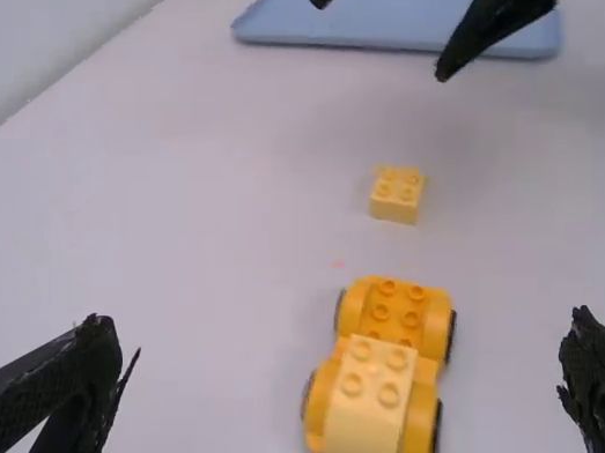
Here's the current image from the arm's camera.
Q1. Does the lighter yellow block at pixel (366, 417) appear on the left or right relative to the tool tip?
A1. right

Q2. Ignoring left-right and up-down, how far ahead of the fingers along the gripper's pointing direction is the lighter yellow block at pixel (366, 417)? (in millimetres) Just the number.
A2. 52

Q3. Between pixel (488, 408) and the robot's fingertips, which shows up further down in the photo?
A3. pixel (488, 408)

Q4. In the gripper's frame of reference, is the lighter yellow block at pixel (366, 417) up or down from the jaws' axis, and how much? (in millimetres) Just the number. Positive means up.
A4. -96

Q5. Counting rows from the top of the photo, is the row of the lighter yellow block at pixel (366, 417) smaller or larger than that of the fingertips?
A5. larger

